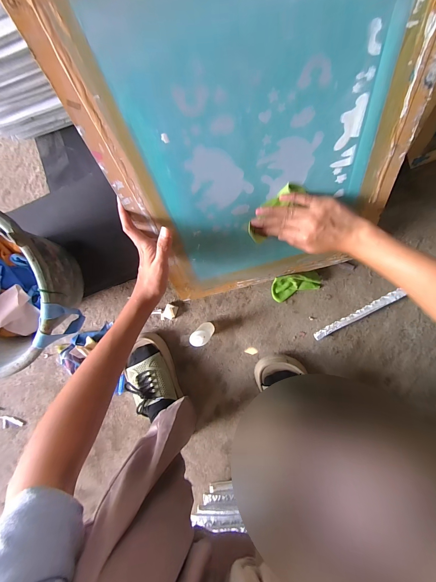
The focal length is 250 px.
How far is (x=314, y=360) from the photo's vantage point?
1.799 ft

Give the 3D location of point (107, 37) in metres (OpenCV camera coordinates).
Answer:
(-0.092, -0.210, 0.211)

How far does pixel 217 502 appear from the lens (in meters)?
0.529

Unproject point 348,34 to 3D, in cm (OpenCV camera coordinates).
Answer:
(12.0, -23.5, 23.3)

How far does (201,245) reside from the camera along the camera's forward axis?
0.416 meters

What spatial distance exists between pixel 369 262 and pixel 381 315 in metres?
0.239

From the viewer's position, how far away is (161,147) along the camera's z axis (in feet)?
0.938

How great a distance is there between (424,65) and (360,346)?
1.494 ft

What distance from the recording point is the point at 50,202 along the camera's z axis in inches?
18.68

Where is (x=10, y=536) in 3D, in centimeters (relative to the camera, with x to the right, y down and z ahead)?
(-15.4, 18.2, 18.9)

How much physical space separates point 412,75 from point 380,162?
0.311ft

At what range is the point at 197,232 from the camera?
39.0cm

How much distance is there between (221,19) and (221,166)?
0.126 metres

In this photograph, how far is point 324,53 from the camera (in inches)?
9.52

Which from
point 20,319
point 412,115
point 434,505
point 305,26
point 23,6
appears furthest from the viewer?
point 434,505

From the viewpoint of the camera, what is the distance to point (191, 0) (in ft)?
0.669

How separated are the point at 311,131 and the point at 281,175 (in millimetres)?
58

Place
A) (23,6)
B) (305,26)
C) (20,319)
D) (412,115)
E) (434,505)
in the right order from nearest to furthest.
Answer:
1. (23,6)
2. (305,26)
3. (412,115)
4. (20,319)
5. (434,505)

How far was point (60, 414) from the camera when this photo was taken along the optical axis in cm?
25.8

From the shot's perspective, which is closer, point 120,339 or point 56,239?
point 120,339

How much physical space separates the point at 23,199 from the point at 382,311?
820mm

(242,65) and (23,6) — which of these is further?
(242,65)

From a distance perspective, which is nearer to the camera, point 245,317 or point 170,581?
point 170,581
